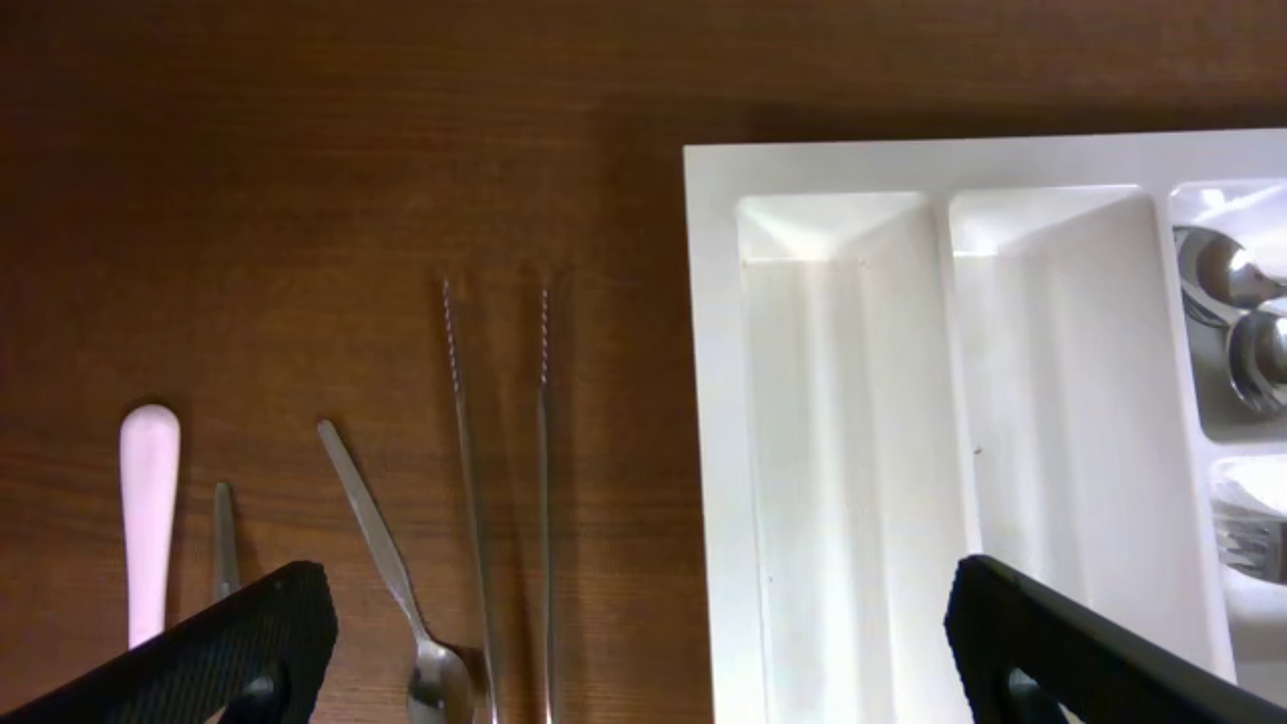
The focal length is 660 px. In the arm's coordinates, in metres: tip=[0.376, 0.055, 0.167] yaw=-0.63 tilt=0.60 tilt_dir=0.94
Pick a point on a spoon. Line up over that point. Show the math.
Spoon: pixel (1253, 389)
Where the gripper would land: (641, 506)
Error right in the image ~ 0.238 m
Error up in the image ~ 0.049 m
Image right, in the arm's axes = (cos(yaw), sin(yaw)) = (cos(-0.63), sin(-0.63)) = (0.808, -0.589)
Image up, in the arm's axes = (-sin(yaw), cos(yaw)) = (0.589, 0.808)
Move = error right * image right + error up * image up = 0.238 * (0.808, -0.589) + 0.049 * (0.589, 0.808) = (0.221, -0.101) m
Goal = tip + move = (0.376, 0.055) + (0.221, -0.101) = (0.597, -0.046) m
Distance to move = sqrt(0.221**2 + (-0.101)**2) = 0.243 m
Already lined up (within 0.02 m)? 0.243 >= 0.02, so no
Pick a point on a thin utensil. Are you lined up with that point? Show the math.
Thin utensil: pixel (457, 373)
Where the gripper would land: (641, 506)
Error right in the image ~ -0.077 m
Error up in the image ~ 0.054 m
Image right, in the arm's axes = (cos(yaw), sin(yaw)) = (cos(-0.63), sin(-0.63)) = (0.808, -0.589)
Image up, in the arm's axes = (-sin(yaw), cos(yaw)) = (0.589, 0.808)
Move = error right * image right + error up * image up = -0.077 * (0.808, -0.589) + 0.054 * (0.589, 0.808) = (-0.030, 0.089) m
Goal = tip + move = (0.376, 0.055) + (-0.030, 0.089) = (0.346, 0.144) m
Distance to move = sqrt((-0.030)**2 + 0.089**2) = 0.094 m
Lined up (within 0.02 m)? 0.094 >= 0.02, so no
